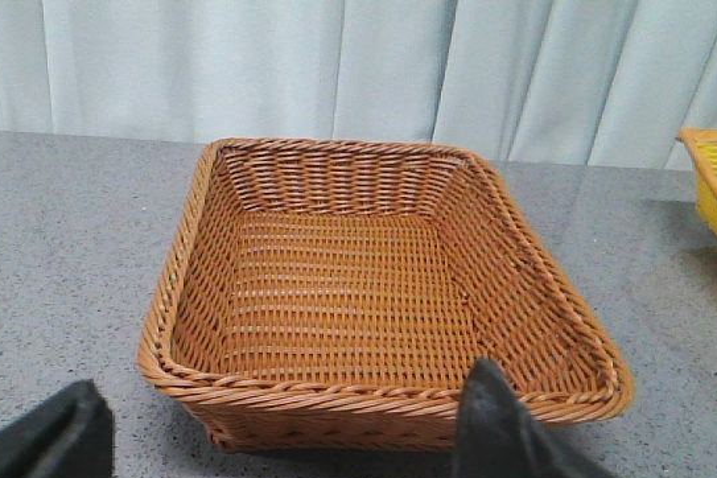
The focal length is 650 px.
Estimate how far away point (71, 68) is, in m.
0.701
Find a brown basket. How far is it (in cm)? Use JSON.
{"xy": [341, 276], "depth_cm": 48.7}
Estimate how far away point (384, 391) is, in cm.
29.5
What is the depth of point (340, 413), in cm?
29.2
